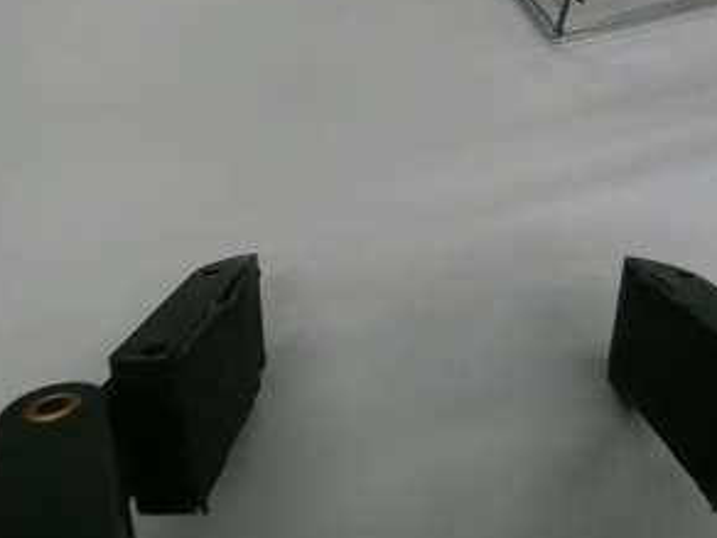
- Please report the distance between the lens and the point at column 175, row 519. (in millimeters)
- 93 millimeters from the camera.
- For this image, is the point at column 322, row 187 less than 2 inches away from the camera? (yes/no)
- no
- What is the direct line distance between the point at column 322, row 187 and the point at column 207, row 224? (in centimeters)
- I get 2.9 centimeters.
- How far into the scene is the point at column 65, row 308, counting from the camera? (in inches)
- Approximately 4.7 inches.
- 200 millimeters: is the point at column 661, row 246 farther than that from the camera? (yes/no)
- no
